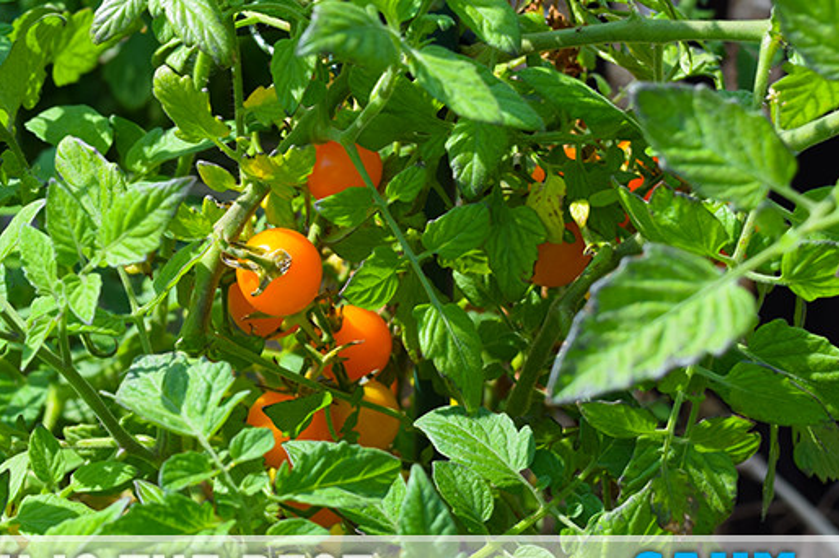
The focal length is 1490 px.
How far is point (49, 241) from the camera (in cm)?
38.8
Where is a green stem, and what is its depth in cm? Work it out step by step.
Pixel: (644, 34)
Endpoints: (520, 44), (768, 25)
Apparent size = √((768 - 520)² + (44 - 25)²) = 249 px
Actual size ≈ 6.9 cm
Distance = focal length × actual size / apparent size = 1490 × 6.9 / 249 = 41.3 cm
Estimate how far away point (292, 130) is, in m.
0.43
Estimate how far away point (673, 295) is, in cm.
31.7
